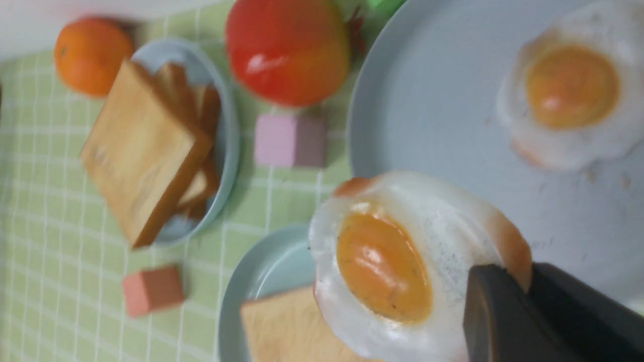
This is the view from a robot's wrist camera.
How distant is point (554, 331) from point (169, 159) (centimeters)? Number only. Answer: 30.3
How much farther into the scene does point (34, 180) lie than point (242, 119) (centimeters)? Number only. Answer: 24.5
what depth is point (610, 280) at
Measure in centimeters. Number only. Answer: 20.8
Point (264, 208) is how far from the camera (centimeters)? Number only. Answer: 35.3
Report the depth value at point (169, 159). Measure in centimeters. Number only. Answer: 33.8
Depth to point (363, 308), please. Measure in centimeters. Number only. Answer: 14.4
